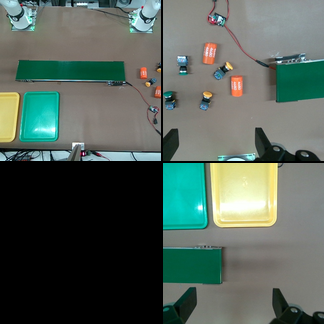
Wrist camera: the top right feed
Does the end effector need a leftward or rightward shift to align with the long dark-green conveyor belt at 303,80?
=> right
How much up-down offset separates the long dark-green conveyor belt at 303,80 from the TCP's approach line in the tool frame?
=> up: 3.9 centimeters
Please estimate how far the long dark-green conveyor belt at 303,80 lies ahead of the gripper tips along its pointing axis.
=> approx. 32.4 centimeters
